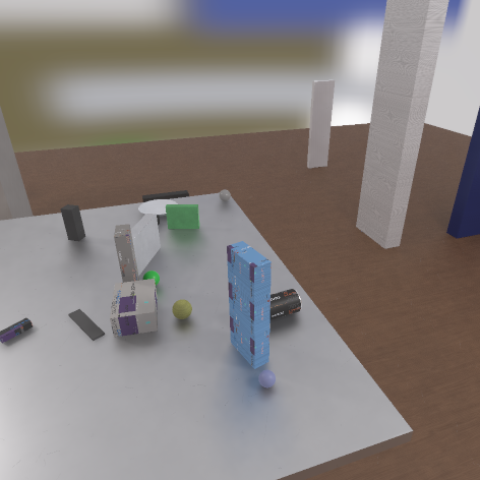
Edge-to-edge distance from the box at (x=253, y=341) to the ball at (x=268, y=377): 3 cm
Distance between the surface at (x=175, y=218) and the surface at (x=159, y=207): 19 cm
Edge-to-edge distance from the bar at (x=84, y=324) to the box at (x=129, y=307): 2 cm
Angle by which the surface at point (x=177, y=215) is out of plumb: 0 degrees
